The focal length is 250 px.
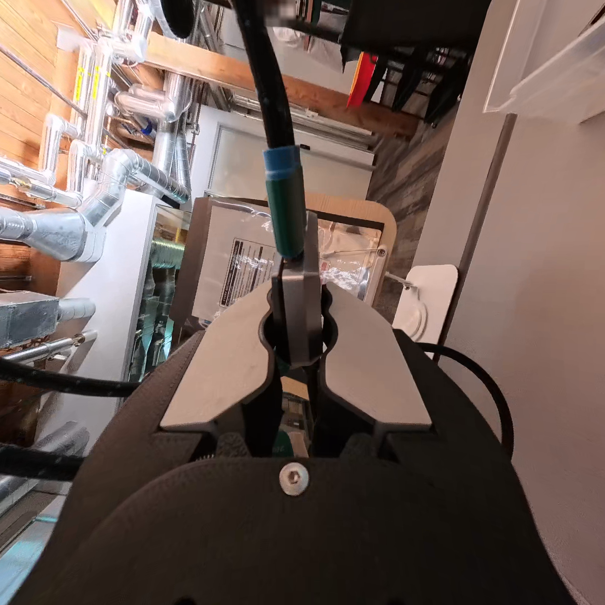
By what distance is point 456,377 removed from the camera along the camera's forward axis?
361 millimetres

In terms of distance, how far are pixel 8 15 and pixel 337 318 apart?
3626mm

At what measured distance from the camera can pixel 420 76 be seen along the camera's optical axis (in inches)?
70.47

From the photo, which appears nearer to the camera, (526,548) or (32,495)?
(526,548)

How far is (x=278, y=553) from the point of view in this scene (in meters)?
0.041

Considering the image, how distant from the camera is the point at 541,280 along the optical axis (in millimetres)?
275

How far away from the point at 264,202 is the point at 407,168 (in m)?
2.759

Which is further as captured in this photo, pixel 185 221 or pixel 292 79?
pixel 185 221

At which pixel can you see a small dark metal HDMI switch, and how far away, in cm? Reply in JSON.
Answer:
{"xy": [299, 320], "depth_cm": 9.1}

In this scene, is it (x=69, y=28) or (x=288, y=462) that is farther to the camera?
(x=69, y=28)

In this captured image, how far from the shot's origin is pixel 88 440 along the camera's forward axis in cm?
272.1

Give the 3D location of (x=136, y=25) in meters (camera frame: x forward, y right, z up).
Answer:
(2.126, -1.390, 2.316)

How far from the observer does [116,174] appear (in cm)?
228.6

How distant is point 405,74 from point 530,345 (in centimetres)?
241.2

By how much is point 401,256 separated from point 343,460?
7.926 feet

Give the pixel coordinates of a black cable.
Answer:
[267,75]

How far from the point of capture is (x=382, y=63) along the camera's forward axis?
175.7cm

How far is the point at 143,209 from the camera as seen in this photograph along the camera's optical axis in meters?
2.519

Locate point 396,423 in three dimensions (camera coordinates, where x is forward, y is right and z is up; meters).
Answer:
(0.064, 0.024, -0.030)
